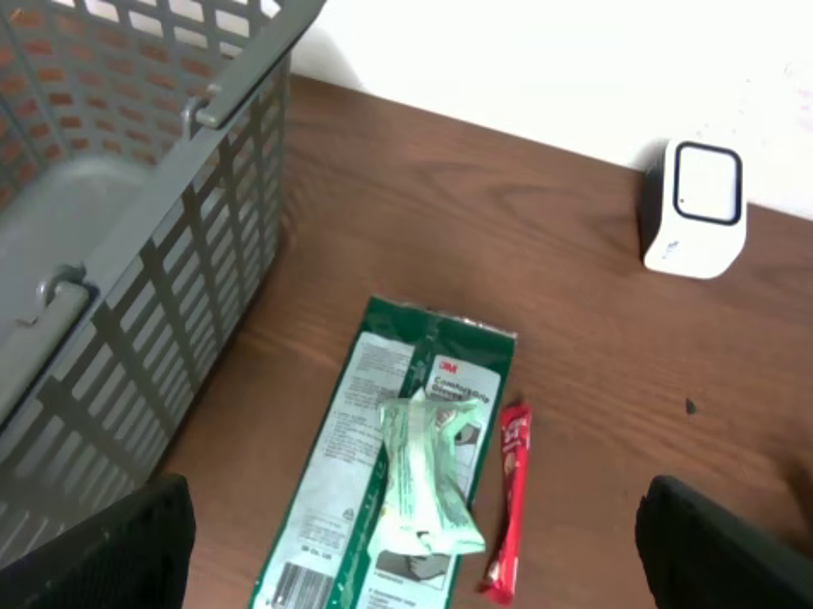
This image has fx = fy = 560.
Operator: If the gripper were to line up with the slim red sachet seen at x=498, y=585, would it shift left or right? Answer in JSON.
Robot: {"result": "right"}
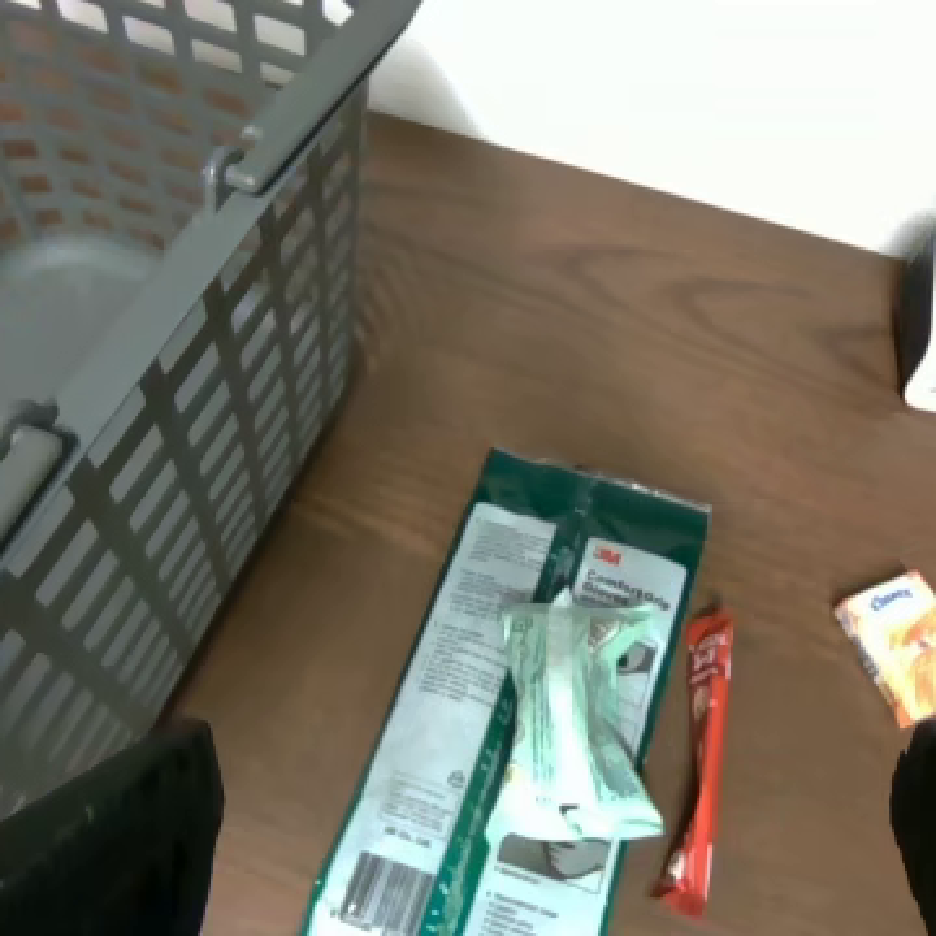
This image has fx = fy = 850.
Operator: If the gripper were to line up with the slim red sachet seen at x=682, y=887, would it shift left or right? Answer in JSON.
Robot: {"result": "right"}
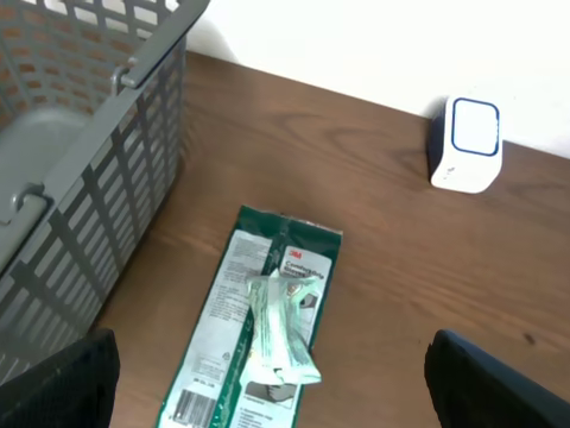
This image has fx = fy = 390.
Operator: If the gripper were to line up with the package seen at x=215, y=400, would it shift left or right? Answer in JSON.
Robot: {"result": "left"}
